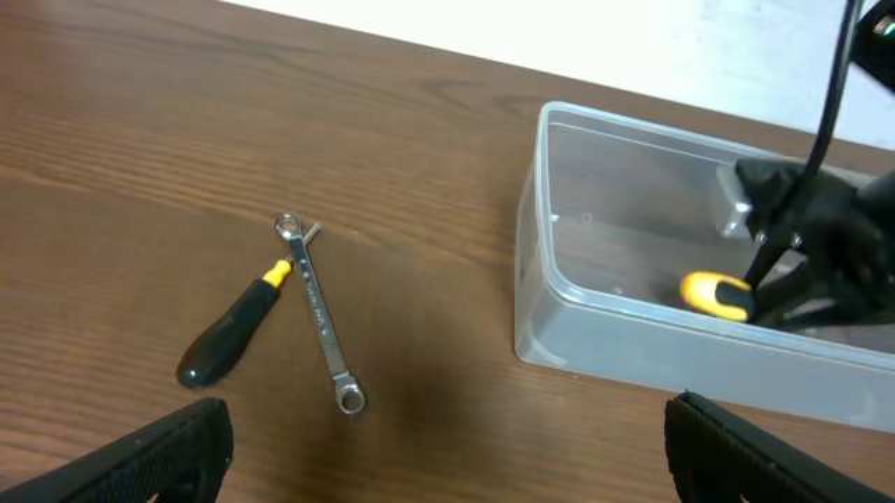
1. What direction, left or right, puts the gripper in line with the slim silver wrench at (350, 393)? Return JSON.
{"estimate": "left"}
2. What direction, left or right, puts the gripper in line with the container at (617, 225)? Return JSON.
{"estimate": "right"}
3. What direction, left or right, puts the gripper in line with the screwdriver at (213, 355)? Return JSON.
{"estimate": "left"}
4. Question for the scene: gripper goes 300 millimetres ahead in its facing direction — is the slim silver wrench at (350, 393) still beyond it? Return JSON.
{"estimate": false}
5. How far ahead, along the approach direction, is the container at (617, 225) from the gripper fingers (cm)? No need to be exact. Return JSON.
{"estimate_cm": 31}
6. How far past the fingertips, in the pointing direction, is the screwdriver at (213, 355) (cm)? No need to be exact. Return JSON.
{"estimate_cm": 14}
